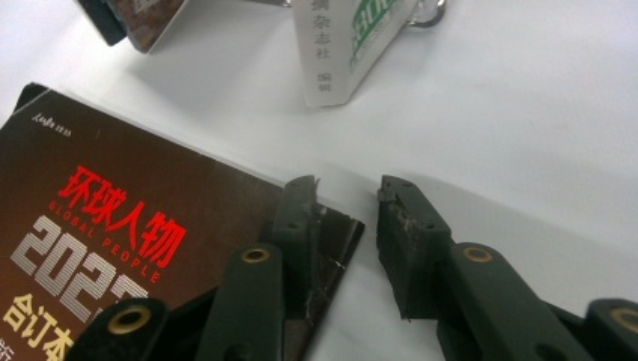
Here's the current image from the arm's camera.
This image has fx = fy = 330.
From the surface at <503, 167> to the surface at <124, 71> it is 19.2 centimeters.
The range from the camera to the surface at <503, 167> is 10.8 centimeters.
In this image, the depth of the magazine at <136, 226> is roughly 12.1 centimeters.
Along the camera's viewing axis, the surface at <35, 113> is 18.1 centimeters out.
